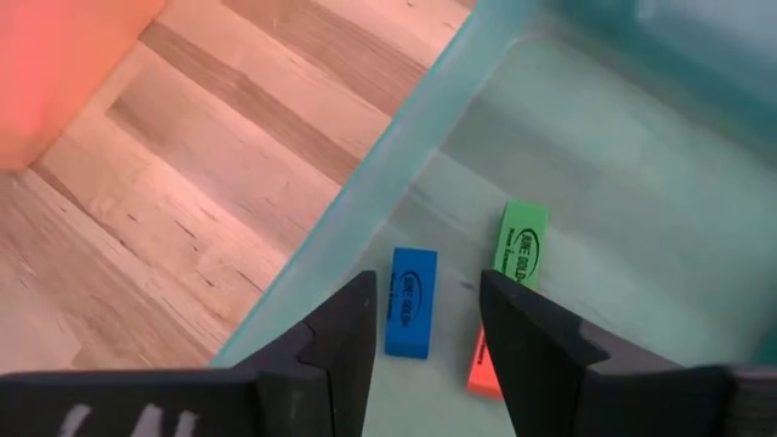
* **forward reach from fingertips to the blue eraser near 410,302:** 58 millimeters.
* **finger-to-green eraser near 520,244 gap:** 85 millimeters.
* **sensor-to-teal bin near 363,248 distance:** 193 millimeters.
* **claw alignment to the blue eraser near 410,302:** 4 millimeters left; 42 millimeters down.
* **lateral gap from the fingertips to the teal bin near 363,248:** 27 millimeters left.
